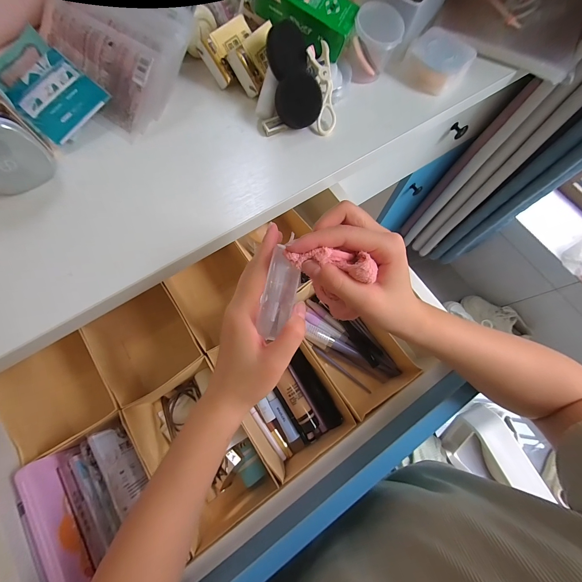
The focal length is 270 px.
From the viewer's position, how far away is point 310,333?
0.420 metres

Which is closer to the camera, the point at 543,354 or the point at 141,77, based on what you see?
the point at 543,354

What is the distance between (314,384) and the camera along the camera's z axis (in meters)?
0.402

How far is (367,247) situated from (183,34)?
0.370 metres

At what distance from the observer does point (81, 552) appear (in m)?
0.286

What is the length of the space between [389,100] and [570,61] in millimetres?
280

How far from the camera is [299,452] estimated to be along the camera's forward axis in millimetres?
376

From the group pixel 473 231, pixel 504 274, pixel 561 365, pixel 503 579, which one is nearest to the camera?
pixel 503 579

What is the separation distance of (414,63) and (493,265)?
33.78 inches

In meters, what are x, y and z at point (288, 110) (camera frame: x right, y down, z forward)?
(-0.004, -0.223, 0.336)

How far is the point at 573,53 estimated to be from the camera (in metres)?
0.408

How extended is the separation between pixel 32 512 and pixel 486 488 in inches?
17.41

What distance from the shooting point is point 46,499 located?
28.6 cm

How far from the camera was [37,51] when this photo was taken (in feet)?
1.202

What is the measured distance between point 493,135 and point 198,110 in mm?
608

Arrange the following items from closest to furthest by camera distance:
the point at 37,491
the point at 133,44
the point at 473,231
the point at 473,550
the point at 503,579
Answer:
the point at 503,579 → the point at 473,550 → the point at 37,491 → the point at 133,44 → the point at 473,231

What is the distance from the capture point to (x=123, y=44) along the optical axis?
12.98 inches

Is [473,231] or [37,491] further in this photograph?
[473,231]

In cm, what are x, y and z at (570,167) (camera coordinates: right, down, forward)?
(57.8, -25.5, 56.4)

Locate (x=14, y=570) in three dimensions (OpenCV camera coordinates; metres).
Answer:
(-0.264, 0.267, 0.261)

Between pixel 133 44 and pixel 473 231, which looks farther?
pixel 473 231

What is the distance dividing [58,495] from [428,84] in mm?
691

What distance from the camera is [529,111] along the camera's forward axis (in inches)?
20.28
